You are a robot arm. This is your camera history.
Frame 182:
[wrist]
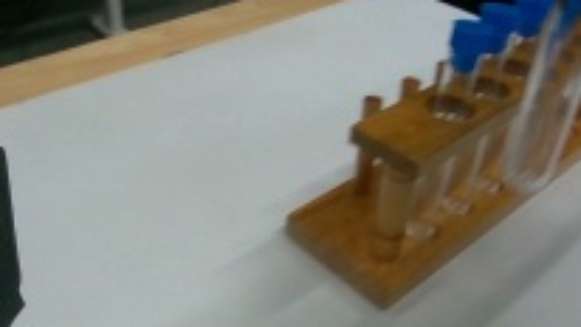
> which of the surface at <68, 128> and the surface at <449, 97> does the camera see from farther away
surface at <68, 128>
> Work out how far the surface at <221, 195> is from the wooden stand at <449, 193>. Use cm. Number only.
12.5
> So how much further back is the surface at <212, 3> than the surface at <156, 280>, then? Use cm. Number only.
190.0
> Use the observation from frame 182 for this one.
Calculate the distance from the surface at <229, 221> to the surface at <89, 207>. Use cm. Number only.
7.9
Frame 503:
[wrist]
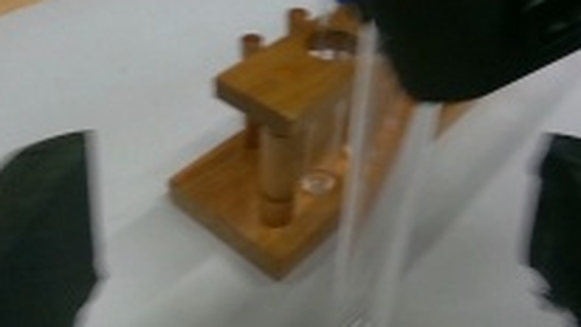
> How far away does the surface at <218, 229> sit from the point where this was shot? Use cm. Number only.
26.4
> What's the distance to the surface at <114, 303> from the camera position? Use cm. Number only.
24.2
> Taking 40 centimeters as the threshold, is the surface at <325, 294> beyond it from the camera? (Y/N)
N
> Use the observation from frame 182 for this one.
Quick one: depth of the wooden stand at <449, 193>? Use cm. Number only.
31.8
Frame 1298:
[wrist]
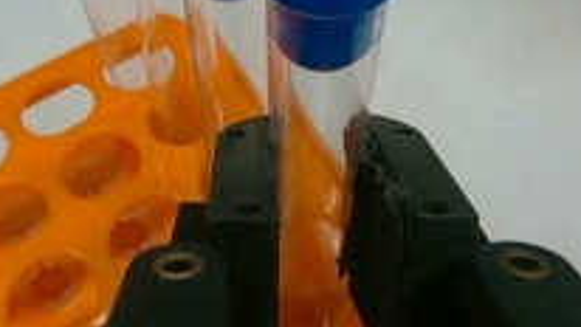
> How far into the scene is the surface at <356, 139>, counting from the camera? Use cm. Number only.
7.8
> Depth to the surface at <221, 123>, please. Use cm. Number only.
9.5
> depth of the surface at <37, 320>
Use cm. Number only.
11.6
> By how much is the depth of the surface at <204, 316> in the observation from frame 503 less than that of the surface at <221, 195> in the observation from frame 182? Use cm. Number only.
11.0
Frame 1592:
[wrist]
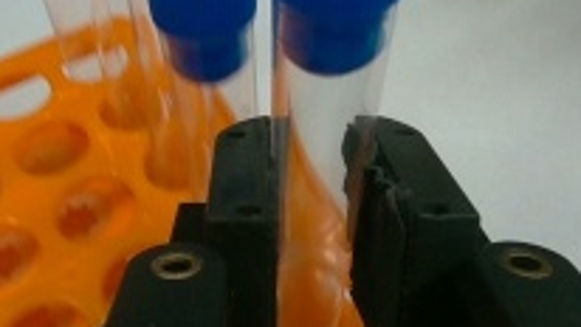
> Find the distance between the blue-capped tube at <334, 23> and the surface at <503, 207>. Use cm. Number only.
14.7
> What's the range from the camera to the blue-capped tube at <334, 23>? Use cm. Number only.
6.5
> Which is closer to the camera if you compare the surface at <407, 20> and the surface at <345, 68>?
surface at <345, 68>
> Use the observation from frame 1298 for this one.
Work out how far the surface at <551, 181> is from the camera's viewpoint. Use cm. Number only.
18.8
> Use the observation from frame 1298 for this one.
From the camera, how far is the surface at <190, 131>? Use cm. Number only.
13.7
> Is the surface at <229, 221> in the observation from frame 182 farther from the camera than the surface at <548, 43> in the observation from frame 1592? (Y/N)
Y
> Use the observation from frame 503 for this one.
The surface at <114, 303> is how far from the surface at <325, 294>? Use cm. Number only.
8.5
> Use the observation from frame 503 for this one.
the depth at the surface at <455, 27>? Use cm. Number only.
8.7
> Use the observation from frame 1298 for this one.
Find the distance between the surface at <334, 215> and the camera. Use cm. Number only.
8.7
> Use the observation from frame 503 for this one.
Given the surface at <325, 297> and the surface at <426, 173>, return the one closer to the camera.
surface at <325, 297>
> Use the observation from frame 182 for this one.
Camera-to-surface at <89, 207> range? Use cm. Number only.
33.3
